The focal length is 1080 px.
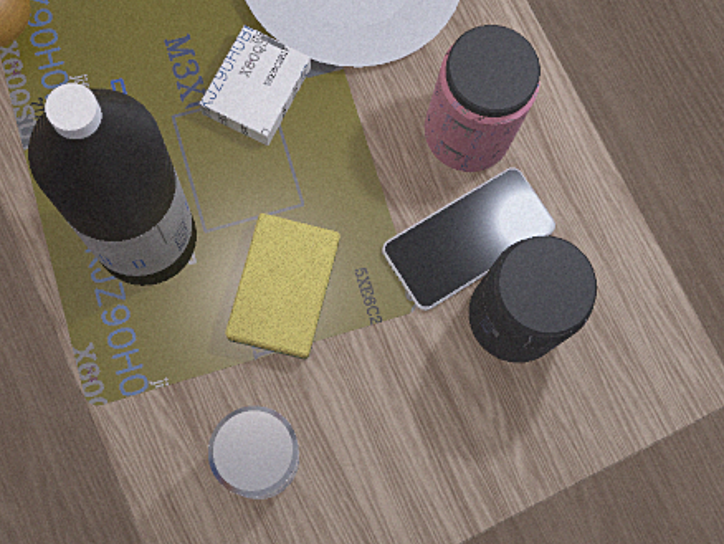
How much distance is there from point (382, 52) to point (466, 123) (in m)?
0.161

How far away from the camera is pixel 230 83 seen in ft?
3.178

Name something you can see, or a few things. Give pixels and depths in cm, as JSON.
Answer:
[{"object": "jar", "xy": [481, 98], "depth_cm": 84.6}, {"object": "phone", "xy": [465, 238], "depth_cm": 96.6}, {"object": "sponge", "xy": [283, 286], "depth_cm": 93.2}, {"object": "can", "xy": [253, 452], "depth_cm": 80.5}]

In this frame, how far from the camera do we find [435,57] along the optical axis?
1013 mm

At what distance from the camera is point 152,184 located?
0.736 m

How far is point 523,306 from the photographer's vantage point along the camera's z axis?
0.826 metres

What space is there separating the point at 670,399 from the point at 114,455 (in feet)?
1.581

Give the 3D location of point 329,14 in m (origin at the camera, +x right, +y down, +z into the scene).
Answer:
(-0.030, -0.242, 1.012)

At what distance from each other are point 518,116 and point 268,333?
0.276m

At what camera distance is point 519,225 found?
97.1 cm

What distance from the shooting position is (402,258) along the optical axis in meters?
0.959

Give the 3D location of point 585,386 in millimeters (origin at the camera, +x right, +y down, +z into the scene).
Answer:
(198, 101, 951)

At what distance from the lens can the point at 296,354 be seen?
3.039 feet

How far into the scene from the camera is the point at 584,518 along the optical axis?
5.618ft

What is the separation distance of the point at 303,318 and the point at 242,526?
0.179 meters
